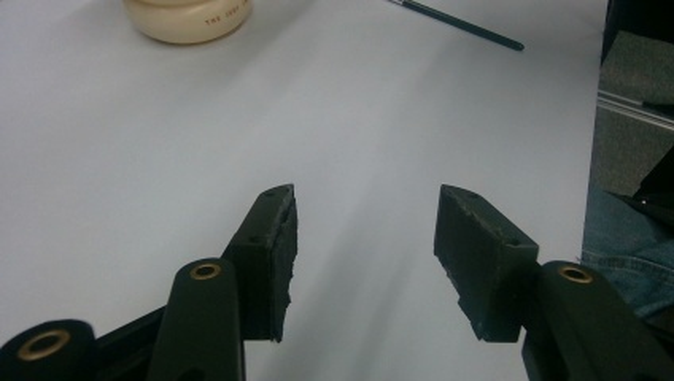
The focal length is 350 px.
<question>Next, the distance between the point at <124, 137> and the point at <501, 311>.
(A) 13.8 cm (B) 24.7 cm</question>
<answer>B</answer>
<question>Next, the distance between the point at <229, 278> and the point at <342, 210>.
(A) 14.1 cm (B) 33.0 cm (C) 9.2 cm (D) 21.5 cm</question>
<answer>A</answer>
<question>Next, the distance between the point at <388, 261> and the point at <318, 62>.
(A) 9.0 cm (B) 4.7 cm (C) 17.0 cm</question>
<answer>C</answer>
